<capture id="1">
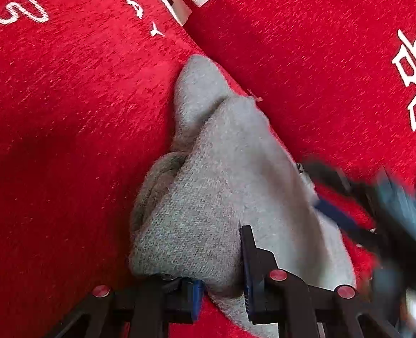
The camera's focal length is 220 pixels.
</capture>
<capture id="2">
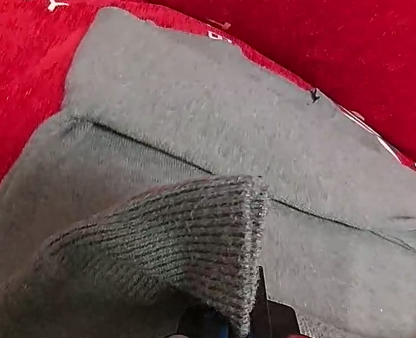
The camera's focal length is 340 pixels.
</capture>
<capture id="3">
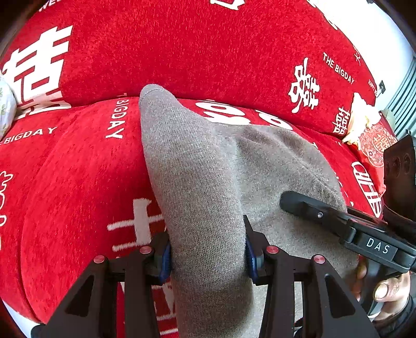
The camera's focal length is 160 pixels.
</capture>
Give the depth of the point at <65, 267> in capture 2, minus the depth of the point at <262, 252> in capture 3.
1.9 inches
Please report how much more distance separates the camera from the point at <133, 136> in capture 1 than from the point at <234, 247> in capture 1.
1.6 inches
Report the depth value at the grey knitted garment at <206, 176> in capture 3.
4.0 inches
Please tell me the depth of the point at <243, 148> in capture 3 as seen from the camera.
6.7 inches
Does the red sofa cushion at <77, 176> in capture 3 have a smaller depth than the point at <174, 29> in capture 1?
yes
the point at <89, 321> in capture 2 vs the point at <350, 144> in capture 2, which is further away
the point at <350, 144> in capture 2
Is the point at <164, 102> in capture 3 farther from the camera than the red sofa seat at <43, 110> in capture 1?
yes
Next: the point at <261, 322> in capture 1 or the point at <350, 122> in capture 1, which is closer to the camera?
the point at <261, 322> in capture 1
